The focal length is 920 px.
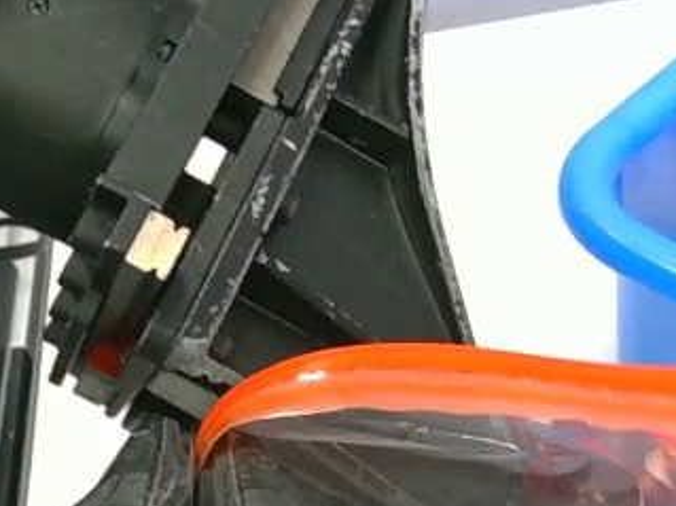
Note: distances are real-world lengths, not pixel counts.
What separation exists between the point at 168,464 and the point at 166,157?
0.162ft

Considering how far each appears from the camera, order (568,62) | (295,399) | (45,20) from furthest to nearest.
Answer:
(568,62) > (45,20) > (295,399)

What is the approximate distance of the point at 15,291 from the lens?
0.468 meters

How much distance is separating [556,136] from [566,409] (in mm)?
399

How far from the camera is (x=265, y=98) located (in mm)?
163

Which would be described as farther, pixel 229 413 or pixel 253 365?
pixel 253 365

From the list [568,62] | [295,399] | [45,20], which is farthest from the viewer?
[568,62]

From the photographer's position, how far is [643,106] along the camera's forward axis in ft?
1.119

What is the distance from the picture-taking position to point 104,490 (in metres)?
0.107

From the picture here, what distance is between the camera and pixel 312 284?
0.168 m

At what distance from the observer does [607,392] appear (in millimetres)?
139

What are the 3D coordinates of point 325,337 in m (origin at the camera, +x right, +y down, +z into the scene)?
(-0.003, 0.015, 0.166)

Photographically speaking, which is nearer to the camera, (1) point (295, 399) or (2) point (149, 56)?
(1) point (295, 399)

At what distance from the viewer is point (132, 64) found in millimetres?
157

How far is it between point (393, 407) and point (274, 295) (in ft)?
0.120

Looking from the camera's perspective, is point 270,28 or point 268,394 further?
point 270,28

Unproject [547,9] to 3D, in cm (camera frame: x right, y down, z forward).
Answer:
(12.9, -15.2, 61.4)

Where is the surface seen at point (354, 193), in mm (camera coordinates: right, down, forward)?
(3, -11, 177)

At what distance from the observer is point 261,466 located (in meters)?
0.119

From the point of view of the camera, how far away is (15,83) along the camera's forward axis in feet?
0.502

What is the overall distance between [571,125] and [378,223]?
0.370 metres

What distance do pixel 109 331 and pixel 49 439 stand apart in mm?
291

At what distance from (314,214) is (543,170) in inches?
13.75
